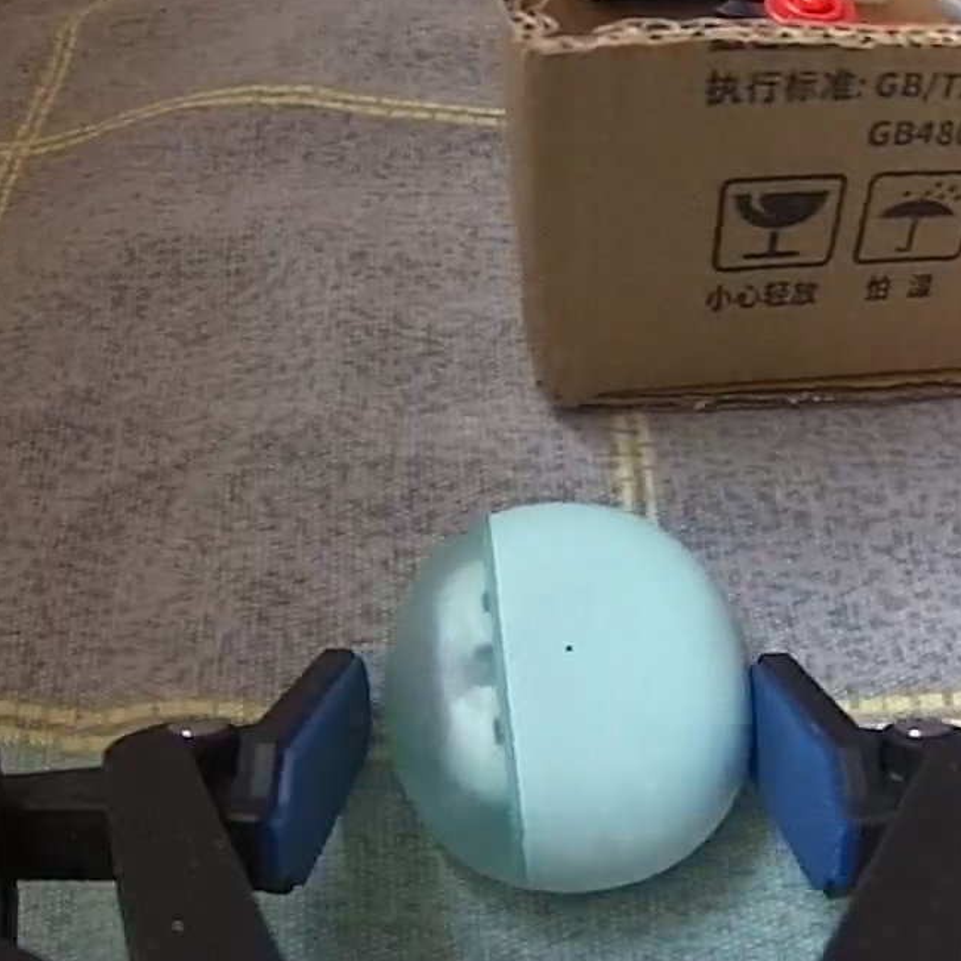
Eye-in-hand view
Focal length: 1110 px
**Is the pale teal egg-shaped plastic capsule at (566,693) over 2.2 cm wide? Answer yes or no.**
yes

**Relative to the pale teal egg-shaped plastic capsule at (566,693), which way is the cardboard box at (739,206) in the photo: right or left?**
right

**Against the pale teal egg-shaped plastic capsule at (566,693), is the cardboard box at (739,206) down or up in the picture?**
up

